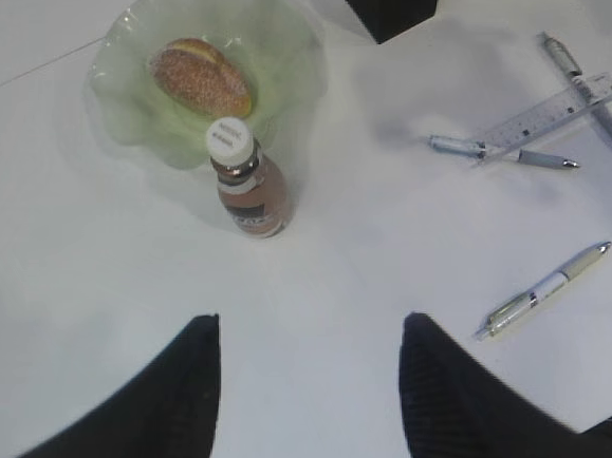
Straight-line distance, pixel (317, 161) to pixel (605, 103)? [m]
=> 0.282 meters.
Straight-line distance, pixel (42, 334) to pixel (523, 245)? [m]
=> 0.450 meters.
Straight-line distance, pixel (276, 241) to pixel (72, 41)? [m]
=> 0.337 meters.
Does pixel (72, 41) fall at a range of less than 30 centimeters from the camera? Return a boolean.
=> False
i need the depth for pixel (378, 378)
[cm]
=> 45.3 centimeters.
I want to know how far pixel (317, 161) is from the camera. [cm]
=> 51.7 centimeters.
